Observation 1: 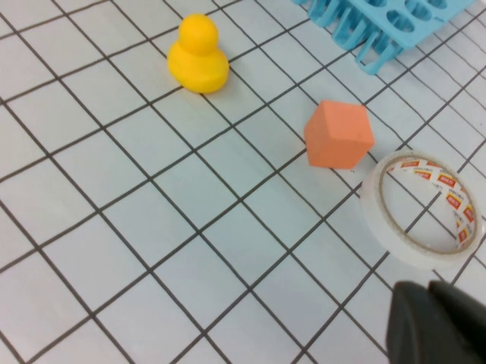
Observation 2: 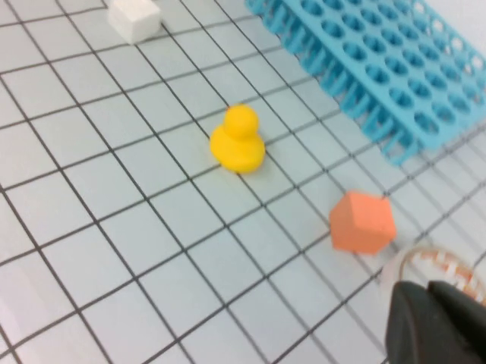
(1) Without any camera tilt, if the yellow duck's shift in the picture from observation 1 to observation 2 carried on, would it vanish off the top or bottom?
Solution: bottom
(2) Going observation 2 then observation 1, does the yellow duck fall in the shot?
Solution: no
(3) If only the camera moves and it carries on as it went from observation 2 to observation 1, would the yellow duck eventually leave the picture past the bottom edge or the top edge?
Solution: the top edge
